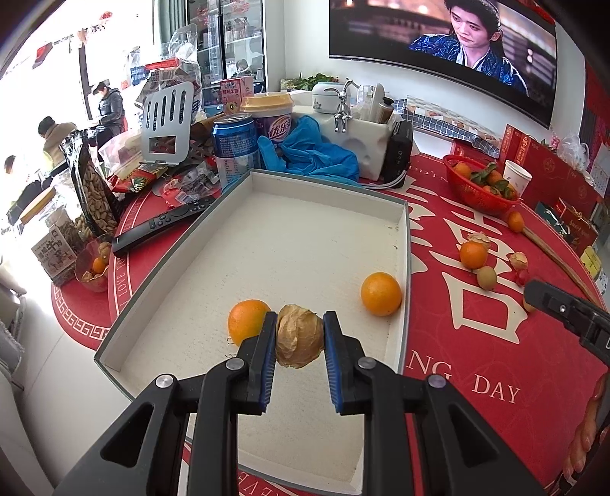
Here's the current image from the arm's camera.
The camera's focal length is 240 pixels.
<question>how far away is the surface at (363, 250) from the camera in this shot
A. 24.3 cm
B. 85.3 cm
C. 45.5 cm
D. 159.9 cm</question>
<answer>A. 24.3 cm</answer>
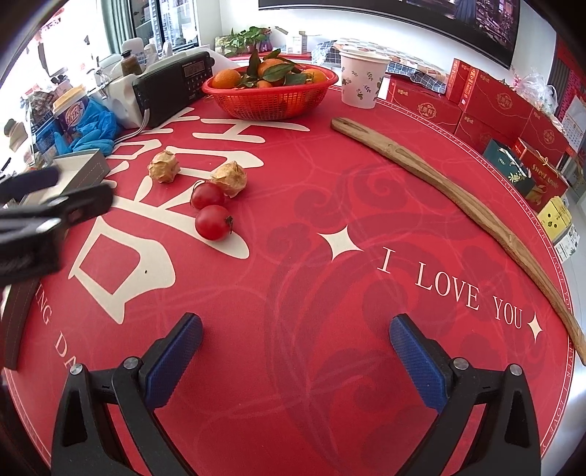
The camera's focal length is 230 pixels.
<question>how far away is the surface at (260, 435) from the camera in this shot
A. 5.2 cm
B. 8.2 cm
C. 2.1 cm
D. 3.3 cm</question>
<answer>B. 8.2 cm</answer>
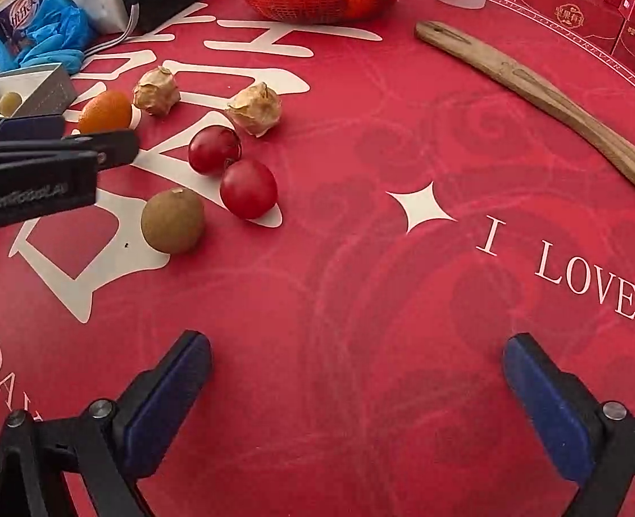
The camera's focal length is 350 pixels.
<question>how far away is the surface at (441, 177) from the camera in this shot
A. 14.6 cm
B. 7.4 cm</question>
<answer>A. 14.6 cm</answer>
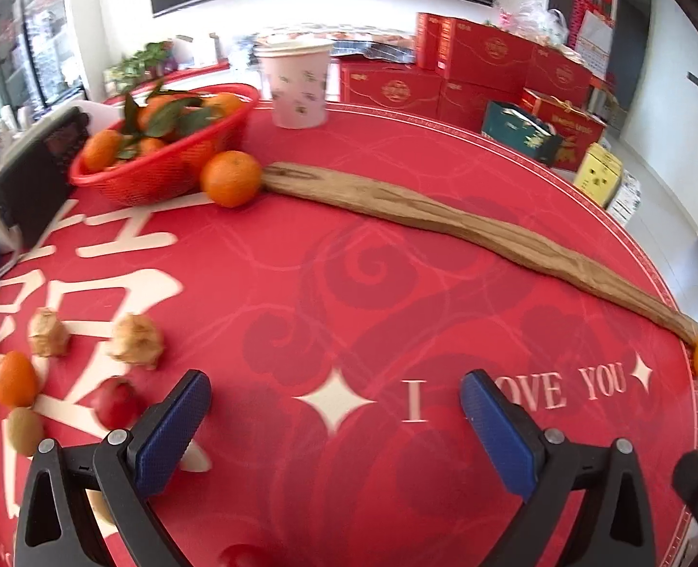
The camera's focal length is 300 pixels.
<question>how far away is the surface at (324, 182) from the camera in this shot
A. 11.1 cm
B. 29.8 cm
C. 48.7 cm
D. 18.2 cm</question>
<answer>D. 18.2 cm</answer>
